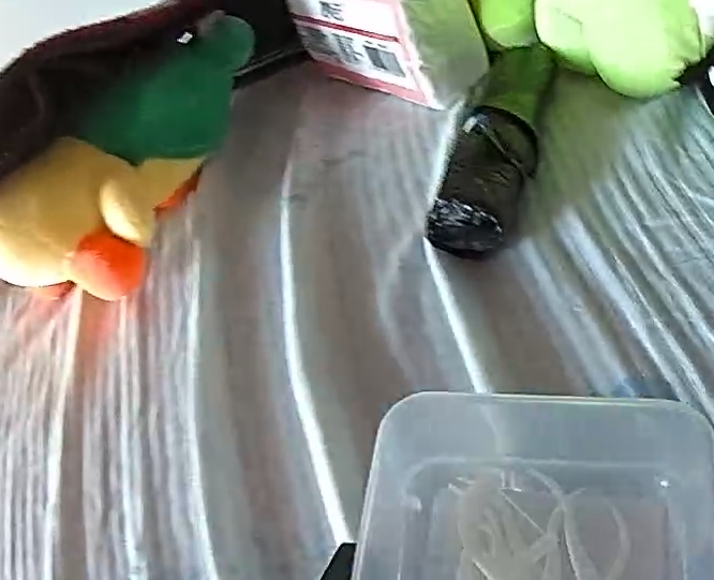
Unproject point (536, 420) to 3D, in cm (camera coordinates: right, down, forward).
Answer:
(3.0, 2.2, 10.8)

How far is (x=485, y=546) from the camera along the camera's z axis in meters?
0.10

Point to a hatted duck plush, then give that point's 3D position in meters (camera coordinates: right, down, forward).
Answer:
(92, 148), at (-0.149, -0.080, 0.339)

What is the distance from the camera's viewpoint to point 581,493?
0.10m

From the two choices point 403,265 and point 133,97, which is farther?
point 133,97

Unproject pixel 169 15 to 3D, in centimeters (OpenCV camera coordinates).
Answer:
(-11.3, -15.4, 34.1)

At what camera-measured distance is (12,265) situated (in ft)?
1.05

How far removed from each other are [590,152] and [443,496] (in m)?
0.27

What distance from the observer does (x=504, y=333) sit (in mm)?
264

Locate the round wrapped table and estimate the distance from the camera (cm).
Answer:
(107, 522), 27.0 cm

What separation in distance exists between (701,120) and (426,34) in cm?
15.8

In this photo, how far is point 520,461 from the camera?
0.10 meters

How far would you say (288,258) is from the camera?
33.4 centimetres

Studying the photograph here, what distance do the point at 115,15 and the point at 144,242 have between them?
12.69 inches

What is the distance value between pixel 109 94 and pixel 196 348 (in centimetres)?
15.1

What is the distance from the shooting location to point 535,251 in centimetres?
28.8

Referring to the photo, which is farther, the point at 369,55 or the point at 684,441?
the point at 369,55

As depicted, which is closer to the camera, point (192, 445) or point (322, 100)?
point (192, 445)

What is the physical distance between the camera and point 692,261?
25.7 cm
